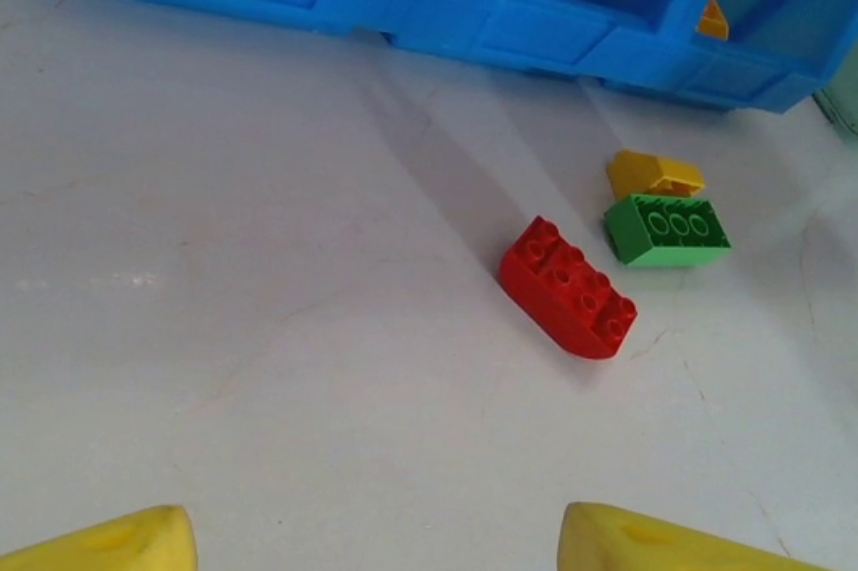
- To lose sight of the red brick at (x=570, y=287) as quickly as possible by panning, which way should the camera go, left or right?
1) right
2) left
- 2)
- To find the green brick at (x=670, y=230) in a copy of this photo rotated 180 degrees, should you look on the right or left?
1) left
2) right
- 1)
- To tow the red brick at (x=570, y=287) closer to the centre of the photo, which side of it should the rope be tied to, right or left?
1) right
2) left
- 2)
